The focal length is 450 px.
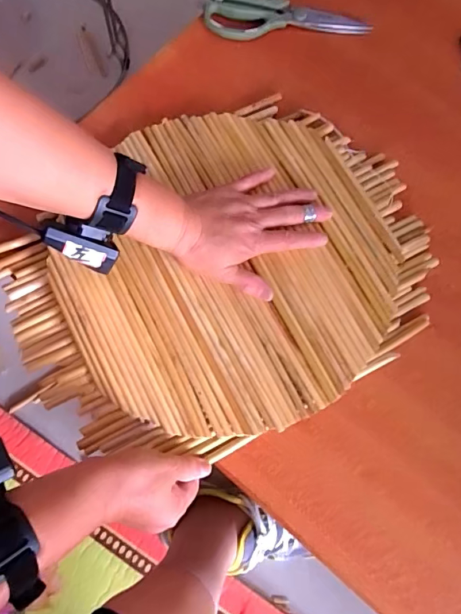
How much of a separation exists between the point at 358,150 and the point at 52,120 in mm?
353

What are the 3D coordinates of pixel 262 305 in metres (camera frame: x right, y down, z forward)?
(0.031, -0.002, 0.454)

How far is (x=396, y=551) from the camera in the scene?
42.8cm

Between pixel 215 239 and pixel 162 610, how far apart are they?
1.069 feet

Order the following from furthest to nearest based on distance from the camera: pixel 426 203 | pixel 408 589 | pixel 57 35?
1. pixel 57 35
2. pixel 426 203
3. pixel 408 589

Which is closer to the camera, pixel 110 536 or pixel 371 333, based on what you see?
pixel 371 333

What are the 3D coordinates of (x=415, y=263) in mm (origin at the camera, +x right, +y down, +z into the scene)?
(195, -47, 495)

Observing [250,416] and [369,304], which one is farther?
[369,304]

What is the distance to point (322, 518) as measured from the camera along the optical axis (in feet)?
1.41

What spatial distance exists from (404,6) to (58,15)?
66.8cm

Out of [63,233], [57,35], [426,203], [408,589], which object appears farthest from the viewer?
[57,35]

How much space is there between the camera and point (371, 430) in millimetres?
453

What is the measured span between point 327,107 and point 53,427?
0.56m

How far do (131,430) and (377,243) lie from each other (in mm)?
318

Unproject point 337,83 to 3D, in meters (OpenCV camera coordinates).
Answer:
(0.130, -0.275, 0.561)

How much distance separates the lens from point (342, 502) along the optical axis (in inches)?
17.09

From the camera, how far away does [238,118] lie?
52.2 cm

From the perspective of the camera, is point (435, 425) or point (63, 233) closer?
point (63, 233)

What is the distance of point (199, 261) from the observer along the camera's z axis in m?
0.44

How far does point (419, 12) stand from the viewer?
1.958 ft

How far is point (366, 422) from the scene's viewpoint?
0.46m

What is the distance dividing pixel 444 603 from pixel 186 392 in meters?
0.30

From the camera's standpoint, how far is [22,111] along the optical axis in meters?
0.29
